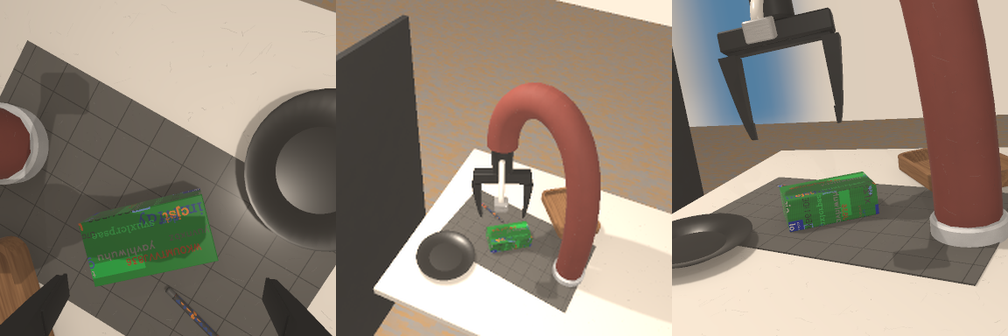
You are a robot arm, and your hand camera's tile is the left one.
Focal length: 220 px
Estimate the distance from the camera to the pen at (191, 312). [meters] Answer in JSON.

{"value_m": 0.239}

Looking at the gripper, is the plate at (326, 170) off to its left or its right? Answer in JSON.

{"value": "right"}

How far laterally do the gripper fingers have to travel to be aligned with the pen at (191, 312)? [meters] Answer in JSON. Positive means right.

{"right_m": 0.024}

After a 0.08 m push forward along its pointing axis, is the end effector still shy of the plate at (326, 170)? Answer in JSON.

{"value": true}

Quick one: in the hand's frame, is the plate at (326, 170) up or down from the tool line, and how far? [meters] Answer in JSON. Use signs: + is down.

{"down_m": -0.032}

